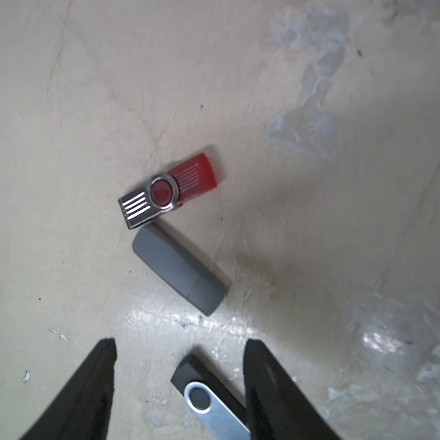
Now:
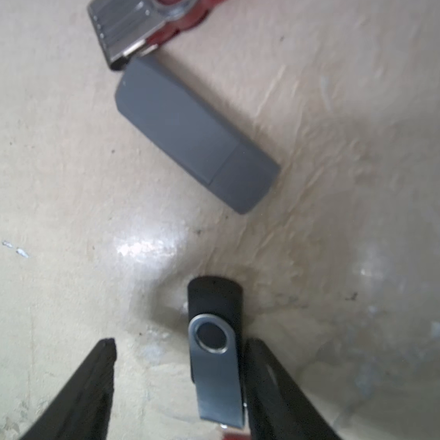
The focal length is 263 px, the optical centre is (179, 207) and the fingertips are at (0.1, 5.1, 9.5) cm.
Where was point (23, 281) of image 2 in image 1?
[62, 360]
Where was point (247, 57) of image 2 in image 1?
[204, 226]
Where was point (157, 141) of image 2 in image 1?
[155, 270]
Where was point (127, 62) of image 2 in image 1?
[139, 226]
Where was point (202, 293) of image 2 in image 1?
[190, 366]
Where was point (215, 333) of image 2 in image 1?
[202, 396]
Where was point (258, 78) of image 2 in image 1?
[211, 237]
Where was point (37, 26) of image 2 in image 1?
[87, 198]
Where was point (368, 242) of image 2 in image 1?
[282, 334]
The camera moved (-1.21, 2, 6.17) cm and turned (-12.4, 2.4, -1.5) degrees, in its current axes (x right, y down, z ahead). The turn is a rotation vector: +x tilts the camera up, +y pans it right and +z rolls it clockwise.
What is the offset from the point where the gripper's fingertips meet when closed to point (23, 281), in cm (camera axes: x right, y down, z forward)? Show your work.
In image 1: (62, 360)
Lens distortion: small
Without the rotation = (62, 360) rotated by (12.4, -2.4, 1.5) degrees = (57, 291)
Shift in x = 57 - 23 = 34 px
Pixels from centre = 57 - 179 = -122 px
Depth = (focal length * move right - pixels from centre * move ahead) / shift = (263 * (-1.21) - (-122) * 6.17) / 34 = (-318.23 - (-752.74)) / 34 = 434.51 / 34 = 12.8 cm
Right of the camera ~ -7.6 cm
Down from the camera ~ 3.4 cm
Offset = (right, down, depth) - fingertips = (-7.6, 3.4, 12.8) - (0.1, 5.1, 9.5) = (-7.7, -1.7, 3.3) cm
Between the fingers? no
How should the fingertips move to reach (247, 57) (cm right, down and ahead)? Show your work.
In image 1: (204, 226)
Lens distortion: small, but non-square pixels can throw off triangulation
Depth by eye ~ 7.7 cm
Right of the camera ~ 2.0 cm
Down from the camera ~ -4.1 cm
Offset = (right, down, depth) - fingertips = (2.0, -4.1, 7.7) - (0.1, 5.1, 9.5) = (1.9, -9.2, -1.8) cm
Between the fingers? no
